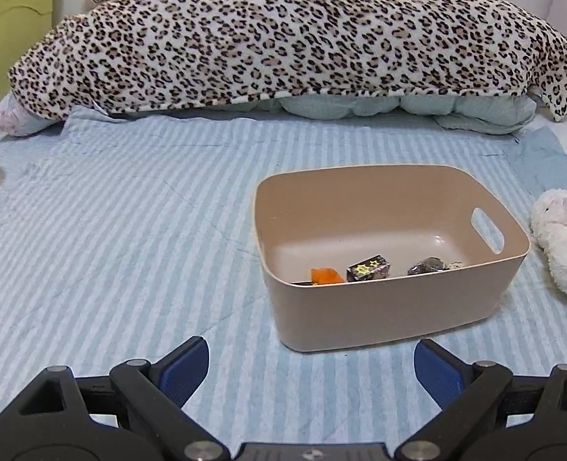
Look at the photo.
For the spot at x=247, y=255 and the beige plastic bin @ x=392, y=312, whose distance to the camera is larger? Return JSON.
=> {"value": "spot at x=247, y=255"}
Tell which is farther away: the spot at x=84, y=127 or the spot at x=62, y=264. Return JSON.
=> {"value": "spot at x=84, y=127"}
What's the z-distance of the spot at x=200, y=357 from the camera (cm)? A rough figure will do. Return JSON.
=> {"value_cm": 13}
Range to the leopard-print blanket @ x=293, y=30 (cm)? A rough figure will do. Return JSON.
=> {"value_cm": 72}
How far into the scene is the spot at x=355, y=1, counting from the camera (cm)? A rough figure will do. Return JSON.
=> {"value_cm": 70}
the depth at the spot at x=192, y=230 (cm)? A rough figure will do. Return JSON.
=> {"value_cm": 53}
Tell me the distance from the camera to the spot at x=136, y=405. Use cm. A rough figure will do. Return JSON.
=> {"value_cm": 7}
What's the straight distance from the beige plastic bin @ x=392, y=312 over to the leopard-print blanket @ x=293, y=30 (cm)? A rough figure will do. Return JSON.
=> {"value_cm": 65}
